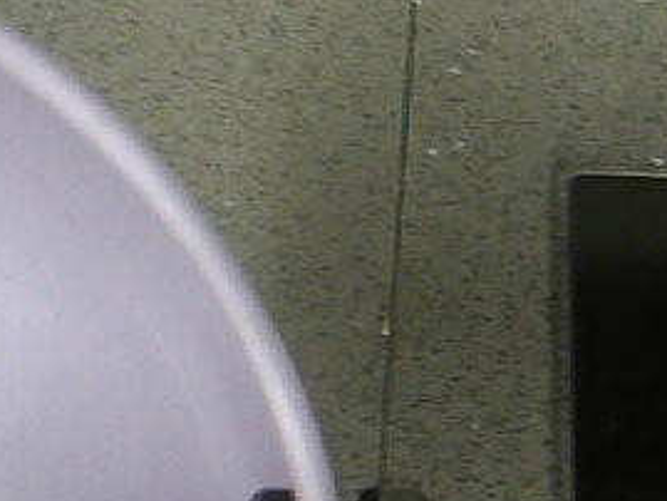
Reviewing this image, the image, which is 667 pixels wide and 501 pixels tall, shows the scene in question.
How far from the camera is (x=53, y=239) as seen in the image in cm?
14.1

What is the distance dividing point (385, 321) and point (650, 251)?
9.5cm

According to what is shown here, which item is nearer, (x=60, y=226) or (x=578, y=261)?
(x=60, y=226)

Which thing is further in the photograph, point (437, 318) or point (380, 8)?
point (380, 8)

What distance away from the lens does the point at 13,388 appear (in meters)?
0.149

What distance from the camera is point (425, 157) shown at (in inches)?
18.00

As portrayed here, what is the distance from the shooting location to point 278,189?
1.489 feet

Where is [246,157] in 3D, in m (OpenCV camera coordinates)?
(-0.032, -0.035, 0.463)

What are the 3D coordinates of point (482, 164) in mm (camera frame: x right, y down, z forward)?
(56, -32, 453)

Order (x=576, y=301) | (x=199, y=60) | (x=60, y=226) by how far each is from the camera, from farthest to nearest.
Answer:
(x=199, y=60) > (x=576, y=301) > (x=60, y=226)

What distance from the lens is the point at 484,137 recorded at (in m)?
0.460

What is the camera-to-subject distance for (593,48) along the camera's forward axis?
478mm

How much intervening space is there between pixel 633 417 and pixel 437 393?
0.063 meters

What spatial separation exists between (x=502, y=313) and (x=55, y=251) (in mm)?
293

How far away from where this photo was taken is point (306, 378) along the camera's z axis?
413mm

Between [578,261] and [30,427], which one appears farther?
[578,261]

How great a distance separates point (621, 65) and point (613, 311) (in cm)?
11.1

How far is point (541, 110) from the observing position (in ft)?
1.524

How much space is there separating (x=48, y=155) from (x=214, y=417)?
34mm

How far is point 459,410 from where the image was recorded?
15.79 inches

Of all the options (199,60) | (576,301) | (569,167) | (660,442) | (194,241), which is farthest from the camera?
(199,60)

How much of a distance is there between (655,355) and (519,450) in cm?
5.6

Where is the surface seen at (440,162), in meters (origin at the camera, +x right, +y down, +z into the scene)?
(0.040, -0.033, 0.455)
